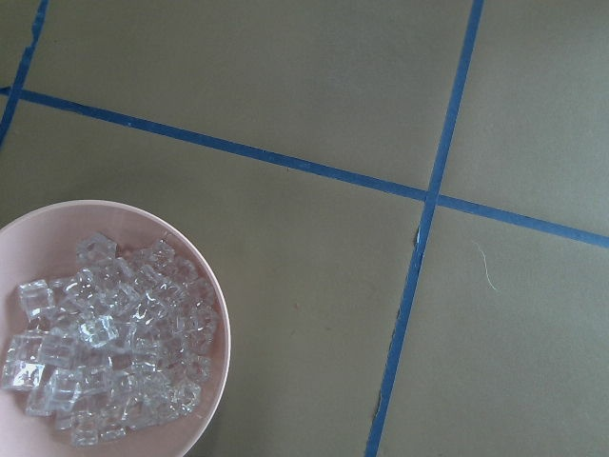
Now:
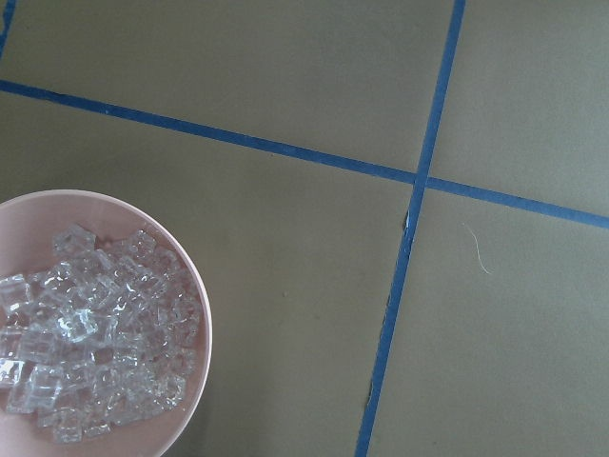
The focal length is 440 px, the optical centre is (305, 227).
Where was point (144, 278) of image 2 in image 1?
[163, 286]
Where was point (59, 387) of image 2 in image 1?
[78, 390]
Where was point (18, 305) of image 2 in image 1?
[40, 309]
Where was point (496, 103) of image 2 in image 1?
[505, 125]
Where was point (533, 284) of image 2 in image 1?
[539, 301]
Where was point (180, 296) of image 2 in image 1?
[198, 305]
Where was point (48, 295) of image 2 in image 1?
[69, 301]
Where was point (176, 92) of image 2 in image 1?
[197, 107]
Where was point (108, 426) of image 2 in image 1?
[123, 430]
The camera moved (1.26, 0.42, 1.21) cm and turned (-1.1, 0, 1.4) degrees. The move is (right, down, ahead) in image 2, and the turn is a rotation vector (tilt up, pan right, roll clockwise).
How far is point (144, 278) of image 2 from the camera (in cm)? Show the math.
In image 1: (163, 286)
Lens distortion: small
Corrected for the turn = (163, 286) rotated by (1.1, 0, -1.4) degrees = (165, 281)
Disparity in x = 165 − 144 = 21 px
Pixels from centre = 165 − 305 = -140 px
Depth = (focal length × move right − pixels from centre × move ahead) / disparity = (440 × 1.26 − (-140) × 1.21) / 21 = (554.4 − (-169.4)) / 21 = 723.8 / 21 = 34.5 cm
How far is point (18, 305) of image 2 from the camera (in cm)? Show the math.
In image 1: (40, 309)
Lens distortion: small
Corrected for the turn = (40, 309) rotated by (1.1, 0, -1.4) degrees = (43, 307)
Disparity in x = 43 − 18 = 25 px
Pixels from centre = 43 − 305 = -262 px
Depth = (focal length × move right − pixels from centre × move ahead) / disparity = (440 × 1.26 − (-262) × 1.21) / 25 = (554.4 − (-317.02)) / 25 = 871.42 / 25 = 34.9 cm
